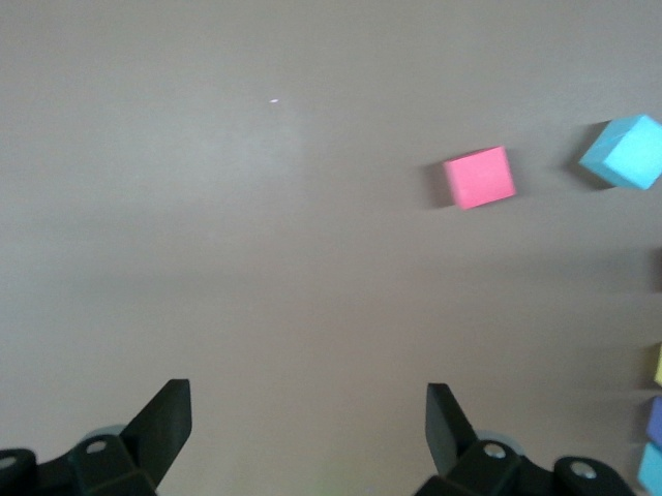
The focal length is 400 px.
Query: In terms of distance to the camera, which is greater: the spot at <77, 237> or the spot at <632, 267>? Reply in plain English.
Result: The spot at <77, 237>, I'd say.
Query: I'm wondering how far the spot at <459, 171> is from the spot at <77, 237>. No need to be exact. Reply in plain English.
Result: 57 cm or so.
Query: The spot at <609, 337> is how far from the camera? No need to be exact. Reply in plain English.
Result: Approximately 54 cm.
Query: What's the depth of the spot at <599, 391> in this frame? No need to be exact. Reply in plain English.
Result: It's about 56 cm away.
